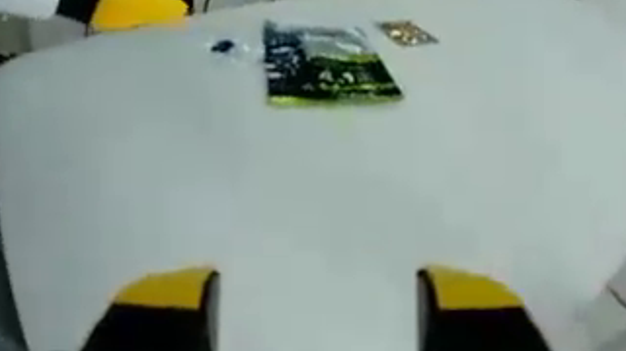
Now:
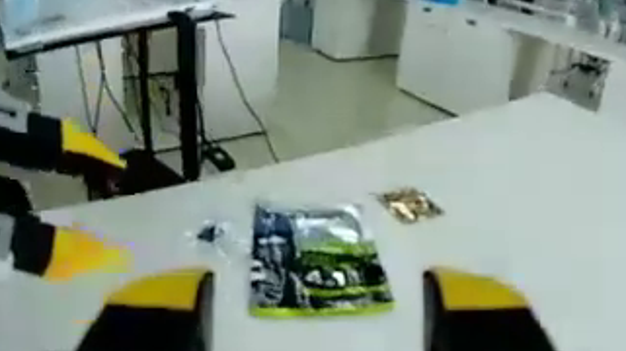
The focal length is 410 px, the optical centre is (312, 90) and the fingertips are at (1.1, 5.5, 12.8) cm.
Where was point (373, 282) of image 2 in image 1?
[378, 80]
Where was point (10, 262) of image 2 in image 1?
out of view
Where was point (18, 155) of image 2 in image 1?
out of view
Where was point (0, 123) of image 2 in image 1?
out of view
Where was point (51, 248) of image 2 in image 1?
out of view
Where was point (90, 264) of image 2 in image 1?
[144, 17]
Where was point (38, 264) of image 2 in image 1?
[86, 4]
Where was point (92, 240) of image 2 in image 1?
out of view
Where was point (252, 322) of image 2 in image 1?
[268, 110]
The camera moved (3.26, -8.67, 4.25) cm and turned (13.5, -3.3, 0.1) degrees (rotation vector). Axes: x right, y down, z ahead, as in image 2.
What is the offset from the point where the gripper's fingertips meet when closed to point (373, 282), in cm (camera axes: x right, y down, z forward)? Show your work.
Match in image 1: (378, 80)
Lens distortion: too large to triangulate
Depth by eye ≈ 32.7 cm
Right of the camera ≈ 5.3 cm
Down from the camera ≈ 16.7 cm
Offset = (right, down, depth) - fingertips = (5.3, 16.7, 32.7) - (1.1, 5.5, 12.8) = (4.2, 11.2, 19.9) cm
Would closing now pinch that exact spot? no
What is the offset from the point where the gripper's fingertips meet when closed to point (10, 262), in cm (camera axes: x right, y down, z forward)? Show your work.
Match in image 1: out of view, so can't triangulate
Depth by eye ≈ 13.6 cm
Right of the camera ≈ -13.7 cm
Down from the camera ≈ 7.8 cm
Offset = (right, down, depth) - fingertips = (-13.7, 7.8, 13.6) - (1.1, 5.5, 12.8) = (-14.8, 2.3, 0.8) cm
Would closing now pinch that exact spot? no
